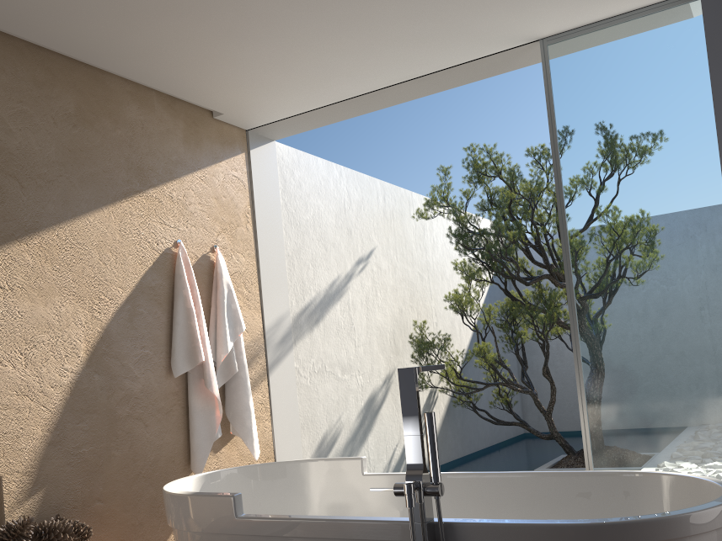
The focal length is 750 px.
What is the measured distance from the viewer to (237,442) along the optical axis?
5.12 metres

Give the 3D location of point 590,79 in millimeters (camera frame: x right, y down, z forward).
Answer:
(1355, -1121, 4518)

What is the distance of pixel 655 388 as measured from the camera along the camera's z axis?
165 inches

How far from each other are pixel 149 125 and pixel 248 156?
1.03 m

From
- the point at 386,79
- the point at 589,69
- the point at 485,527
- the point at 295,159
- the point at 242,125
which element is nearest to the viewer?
the point at 485,527

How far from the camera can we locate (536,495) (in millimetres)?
2801

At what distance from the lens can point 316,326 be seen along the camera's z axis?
6.21 metres

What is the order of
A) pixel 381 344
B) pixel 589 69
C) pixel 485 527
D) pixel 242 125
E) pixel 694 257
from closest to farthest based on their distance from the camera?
1. pixel 485 527
2. pixel 694 257
3. pixel 589 69
4. pixel 242 125
5. pixel 381 344

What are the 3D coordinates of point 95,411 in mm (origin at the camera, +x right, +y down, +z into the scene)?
(-1493, 794, 4124)

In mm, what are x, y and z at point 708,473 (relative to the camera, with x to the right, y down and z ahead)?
(1906, 1111, 4021)

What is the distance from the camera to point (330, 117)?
5.68 m

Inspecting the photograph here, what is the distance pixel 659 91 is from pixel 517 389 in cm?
375

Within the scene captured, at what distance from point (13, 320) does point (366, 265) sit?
3812mm

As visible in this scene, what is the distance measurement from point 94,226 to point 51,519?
5.43 ft

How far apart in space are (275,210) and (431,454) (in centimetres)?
410

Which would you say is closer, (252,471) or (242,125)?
(252,471)

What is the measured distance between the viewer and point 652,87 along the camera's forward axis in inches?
171

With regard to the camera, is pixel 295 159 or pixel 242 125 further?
pixel 295 159

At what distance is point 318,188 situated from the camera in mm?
6568

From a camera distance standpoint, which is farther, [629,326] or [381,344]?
[381,344]

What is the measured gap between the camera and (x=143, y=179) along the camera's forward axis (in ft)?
15.6

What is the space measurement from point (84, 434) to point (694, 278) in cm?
347

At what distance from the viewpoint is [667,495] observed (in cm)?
251
